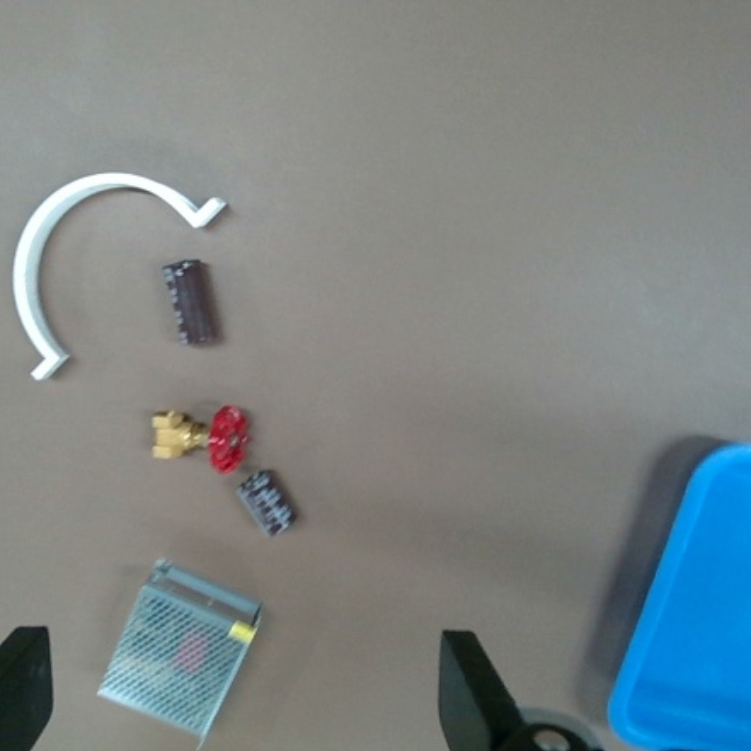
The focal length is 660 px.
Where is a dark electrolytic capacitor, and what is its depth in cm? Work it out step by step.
Position in the image: (188, 280)
Edge pixels: (182, 261), (202, 343)
Apparent size = √((202 - 182)² + (343 - 261)²) = 84 px
Real size ≈ 6.4 cm
Depth = focal length × real size / apparent size = 660 × 6.4 / 84 = 50.3 cm
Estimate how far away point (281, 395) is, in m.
0.53
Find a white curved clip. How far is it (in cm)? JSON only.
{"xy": [40, 225], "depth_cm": 49.7}
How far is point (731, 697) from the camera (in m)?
0.56
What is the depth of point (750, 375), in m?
0.51
